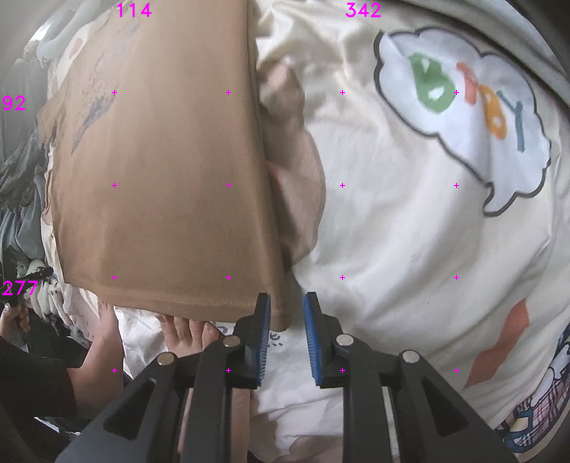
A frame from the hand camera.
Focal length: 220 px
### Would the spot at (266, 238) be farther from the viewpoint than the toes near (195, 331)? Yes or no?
no

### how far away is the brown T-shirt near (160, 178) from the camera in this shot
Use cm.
15.4cm

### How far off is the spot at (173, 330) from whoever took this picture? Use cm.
20.0cm

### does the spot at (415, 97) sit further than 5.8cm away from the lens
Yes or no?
yes

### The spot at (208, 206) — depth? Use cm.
14.5cm

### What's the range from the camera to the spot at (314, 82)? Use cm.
12.5cm

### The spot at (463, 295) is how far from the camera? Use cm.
11.0cm

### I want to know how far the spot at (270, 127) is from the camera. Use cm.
14.5cm

